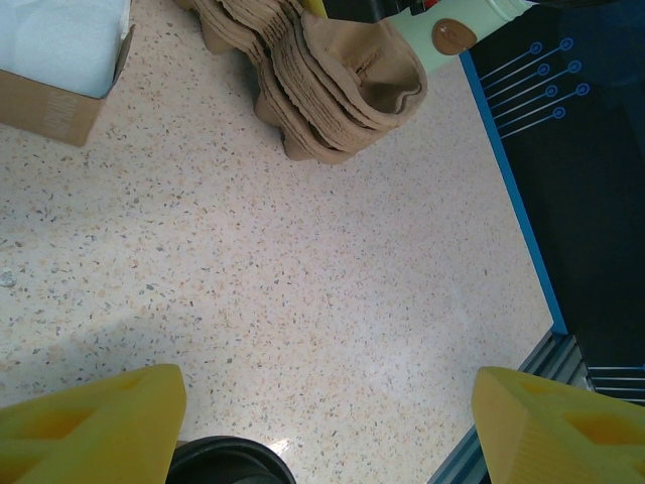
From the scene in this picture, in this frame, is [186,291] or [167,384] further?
[186,291]

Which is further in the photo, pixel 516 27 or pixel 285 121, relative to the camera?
pixel 516 27

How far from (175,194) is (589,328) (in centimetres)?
69.5

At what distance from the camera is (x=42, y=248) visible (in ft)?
0.720

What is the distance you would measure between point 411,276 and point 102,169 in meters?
0.307

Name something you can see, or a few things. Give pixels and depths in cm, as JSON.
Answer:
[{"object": "black lid", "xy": [227, 463], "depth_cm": 15.9}]

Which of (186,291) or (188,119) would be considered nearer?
(186,291)

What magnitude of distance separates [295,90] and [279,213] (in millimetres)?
102

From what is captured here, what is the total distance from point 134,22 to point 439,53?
325 mm

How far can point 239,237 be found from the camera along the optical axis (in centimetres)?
30.2

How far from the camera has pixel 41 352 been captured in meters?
0.208

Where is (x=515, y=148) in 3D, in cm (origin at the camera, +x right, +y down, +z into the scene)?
(33.5, -16.1, 67.7)

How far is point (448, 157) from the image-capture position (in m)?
0.541

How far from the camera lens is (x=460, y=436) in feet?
1.357

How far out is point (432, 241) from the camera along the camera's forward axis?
466 millimetres

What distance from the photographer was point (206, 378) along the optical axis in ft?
0.854

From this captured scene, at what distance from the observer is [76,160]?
0.790ft

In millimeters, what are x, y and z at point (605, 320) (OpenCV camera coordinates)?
(464, 129, 637)
